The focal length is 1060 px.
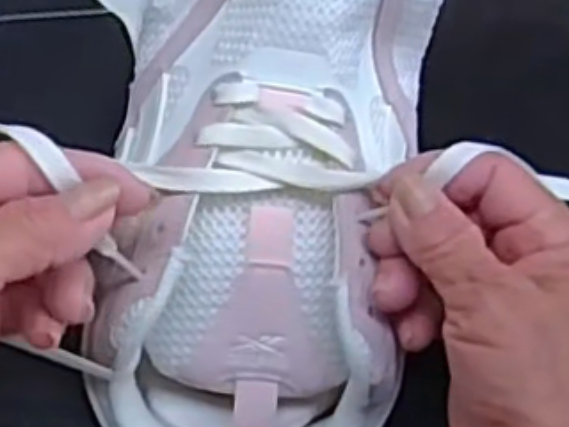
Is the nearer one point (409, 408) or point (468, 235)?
point (468, 235)

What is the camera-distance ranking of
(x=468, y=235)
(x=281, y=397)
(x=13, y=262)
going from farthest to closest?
(x=281, y=397), (x=468, y=235), (x=13, y=262)

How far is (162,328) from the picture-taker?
1.245ft

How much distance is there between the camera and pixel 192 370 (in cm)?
38.1

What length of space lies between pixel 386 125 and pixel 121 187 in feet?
0.382

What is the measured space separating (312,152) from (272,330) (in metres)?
0.065

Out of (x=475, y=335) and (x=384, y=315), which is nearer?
(x=475, y=335)

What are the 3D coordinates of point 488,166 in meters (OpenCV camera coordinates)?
(0.068, -0.016, 0.354)

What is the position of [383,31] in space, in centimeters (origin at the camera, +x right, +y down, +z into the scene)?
(3.6, -6.7, 39.1)

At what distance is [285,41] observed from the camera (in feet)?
1.220

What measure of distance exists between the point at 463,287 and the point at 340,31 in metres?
0.103

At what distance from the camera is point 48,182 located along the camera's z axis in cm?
32.1

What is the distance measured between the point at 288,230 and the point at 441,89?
3.87 inches

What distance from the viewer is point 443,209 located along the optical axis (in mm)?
352

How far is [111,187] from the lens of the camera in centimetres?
32.3

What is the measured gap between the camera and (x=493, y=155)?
0.354 metres

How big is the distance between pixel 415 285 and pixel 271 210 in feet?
0.185

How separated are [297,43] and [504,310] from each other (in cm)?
11.9

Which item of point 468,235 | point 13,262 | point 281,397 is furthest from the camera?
point 281,397

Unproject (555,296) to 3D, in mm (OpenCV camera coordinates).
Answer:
(83, 25, 326)

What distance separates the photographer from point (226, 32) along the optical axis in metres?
0.385

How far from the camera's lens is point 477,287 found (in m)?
0.327
